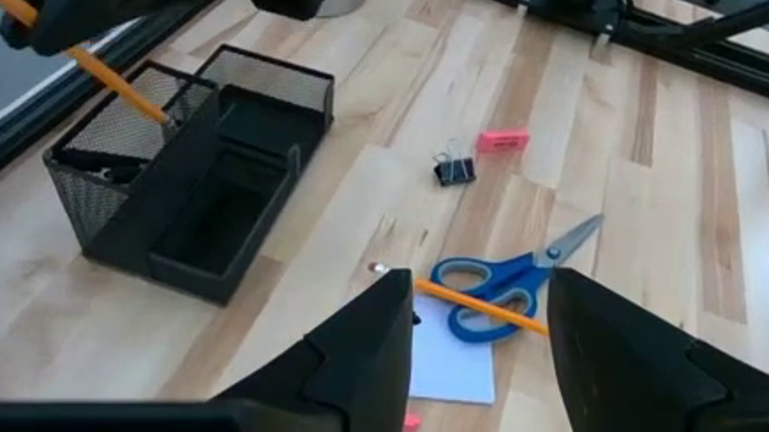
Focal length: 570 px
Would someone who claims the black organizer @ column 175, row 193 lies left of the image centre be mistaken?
no
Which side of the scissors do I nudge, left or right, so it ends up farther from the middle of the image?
left
